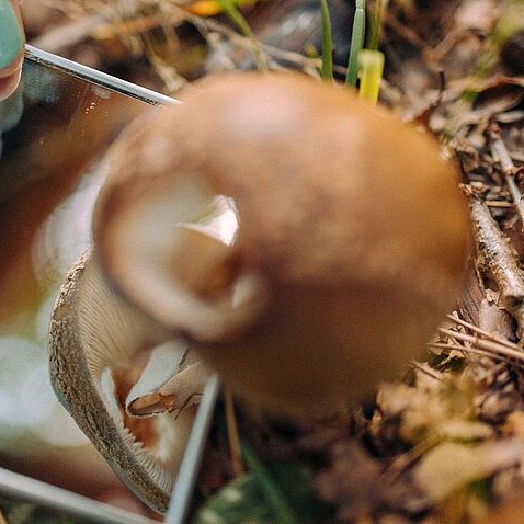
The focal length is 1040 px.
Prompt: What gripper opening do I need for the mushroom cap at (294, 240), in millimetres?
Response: Approximately 68 mm.

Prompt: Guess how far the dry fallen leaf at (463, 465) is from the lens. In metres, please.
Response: Approximately 0.208 m.

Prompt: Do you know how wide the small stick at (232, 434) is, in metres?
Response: Approximately 0.002 m.

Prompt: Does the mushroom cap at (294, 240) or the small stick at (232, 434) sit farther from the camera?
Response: The small stick.

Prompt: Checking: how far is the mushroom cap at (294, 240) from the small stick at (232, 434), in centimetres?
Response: Approximately 4.9 cm.

